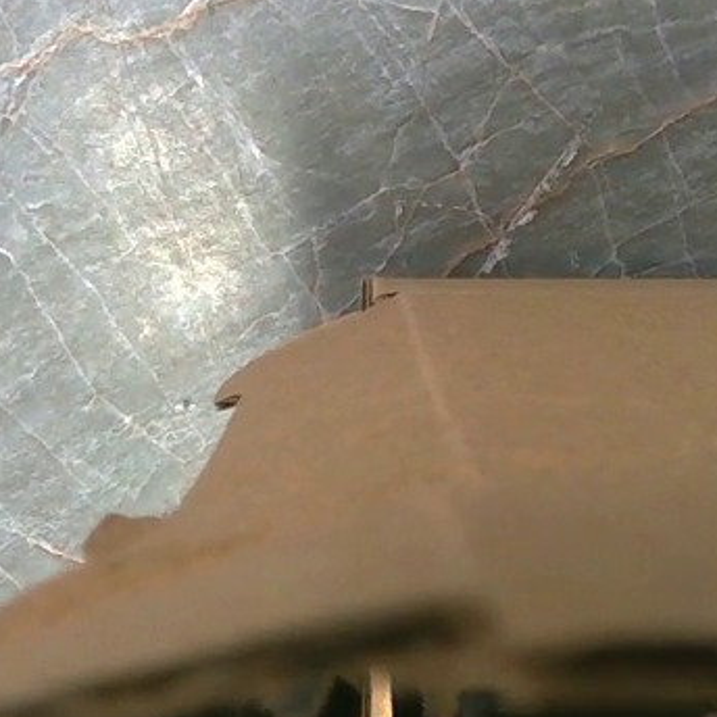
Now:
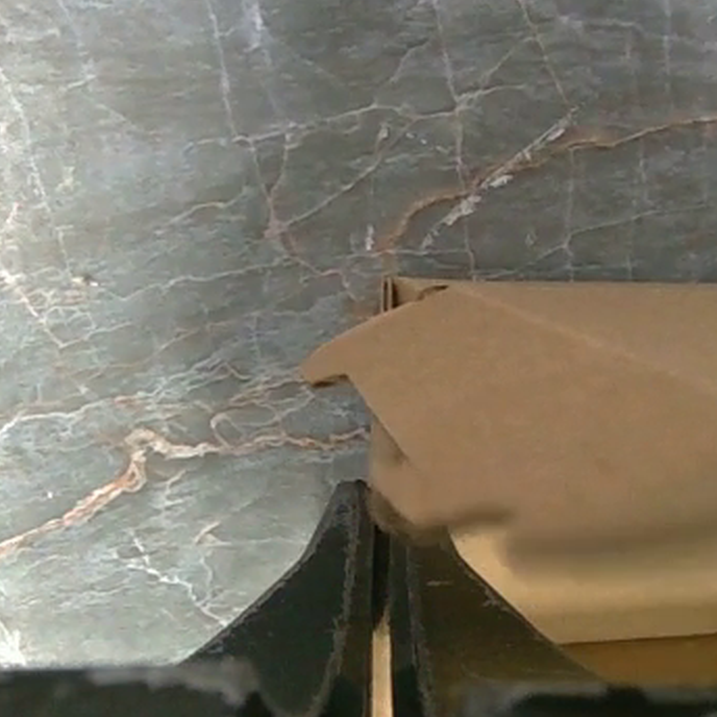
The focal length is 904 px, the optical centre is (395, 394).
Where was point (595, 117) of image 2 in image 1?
[605, 129]
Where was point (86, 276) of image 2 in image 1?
[185, 401]
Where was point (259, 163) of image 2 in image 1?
[297, 270]
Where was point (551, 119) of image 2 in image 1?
[559, 146]
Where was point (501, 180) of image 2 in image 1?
[527, 217]
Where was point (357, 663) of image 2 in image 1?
on the gripper
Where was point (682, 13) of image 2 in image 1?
out of view
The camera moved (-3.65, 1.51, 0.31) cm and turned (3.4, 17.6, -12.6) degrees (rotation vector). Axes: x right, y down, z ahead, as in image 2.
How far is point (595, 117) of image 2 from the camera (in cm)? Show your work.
Same point in image 1: (605, 129)
Lens distortion: small
With the camera's turn undone = (605, 129) rotated by (-3.4, -17.6, 12.6) degrees = (369, 213)
Parallax in x = 369 - 595 = -226 px
Pixels from centre = 369 - 395 = -26 px
Depth = (focal length * move right - pixels from centre * move ahead) / parallax = (904 * (-3.65) - (-26) * 0.31) / (-226) = (-3299.6 - (-8.06)) / (-226) = -3291.54 / (-226) = 14.6 cm
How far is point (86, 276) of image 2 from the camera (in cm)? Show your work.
Same point in image 1: (185, 401)
Lens distortion: small
With the camera's turn undone = (185, 401) rotated by (-3.4, -17.6, 12.6) degrees = (-141, 374)
Parallax in x = -141 - 86 = -227 px
Pixels from centre = -141 - 395 = -536 px
Depth = (focal length * move right - pixels from centre * move ahead) / parallax = (904 * (-3.65) - (-536) * 0.31) / (-227) = (-3299.6 - (-166.16)) / (-227) = -3133.44 / (-227) = 13.8 cm
